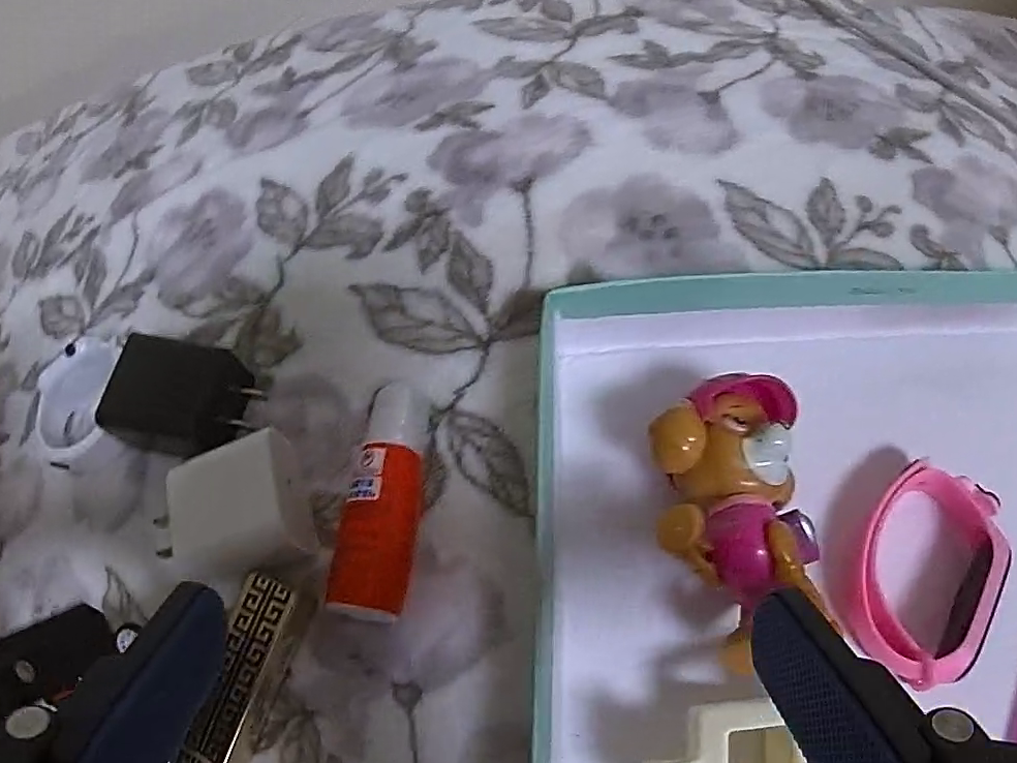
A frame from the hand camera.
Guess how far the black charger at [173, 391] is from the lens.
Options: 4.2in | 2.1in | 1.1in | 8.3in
8.3in
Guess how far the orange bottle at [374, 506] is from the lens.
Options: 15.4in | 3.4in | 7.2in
7.2in
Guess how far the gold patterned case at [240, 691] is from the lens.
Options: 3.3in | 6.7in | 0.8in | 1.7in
6.7in
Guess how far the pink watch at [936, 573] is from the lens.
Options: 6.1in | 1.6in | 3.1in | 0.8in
6.1in
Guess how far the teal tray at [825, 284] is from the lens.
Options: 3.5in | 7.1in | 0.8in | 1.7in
7.1in
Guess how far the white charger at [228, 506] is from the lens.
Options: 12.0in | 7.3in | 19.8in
7.3in
